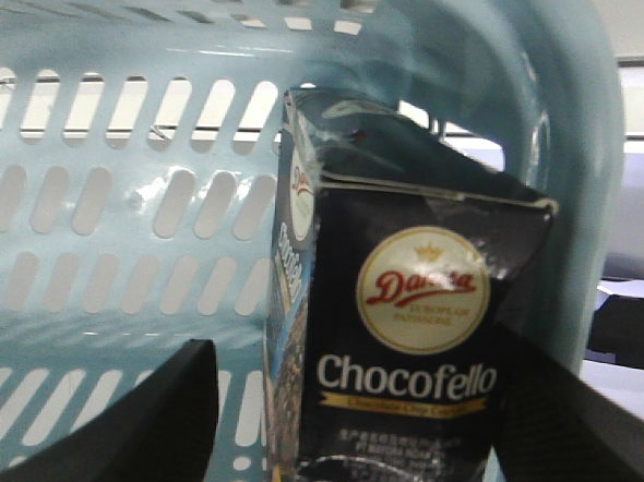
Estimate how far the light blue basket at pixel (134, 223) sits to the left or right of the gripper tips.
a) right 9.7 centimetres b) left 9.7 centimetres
b)
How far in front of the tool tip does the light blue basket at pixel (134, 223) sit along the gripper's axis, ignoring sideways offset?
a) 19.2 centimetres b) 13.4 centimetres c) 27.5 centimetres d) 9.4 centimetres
b)
